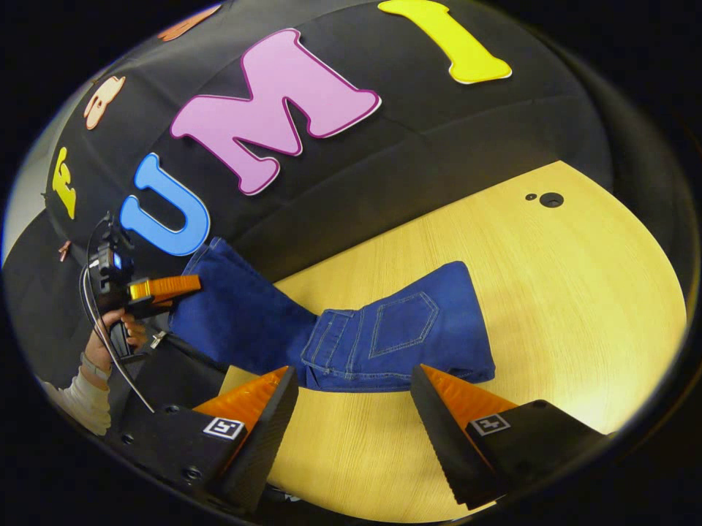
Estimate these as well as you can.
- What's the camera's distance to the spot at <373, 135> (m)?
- Somewhere near 0.386 meters.
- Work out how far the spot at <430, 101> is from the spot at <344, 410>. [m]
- 0.635 meters or so.
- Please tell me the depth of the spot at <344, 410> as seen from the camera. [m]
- Around 0.311 meters.
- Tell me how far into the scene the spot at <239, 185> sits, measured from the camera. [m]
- Around 0.463 meters.
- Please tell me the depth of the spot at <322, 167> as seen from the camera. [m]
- The camera is 0.445 meters from the spot at <322, 167>.
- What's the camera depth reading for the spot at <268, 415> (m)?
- The depth is 0.080 meters.
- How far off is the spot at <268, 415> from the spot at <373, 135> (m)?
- I'd say 0.476 meters.
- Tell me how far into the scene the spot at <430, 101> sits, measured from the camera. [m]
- 0.321 meters or so.
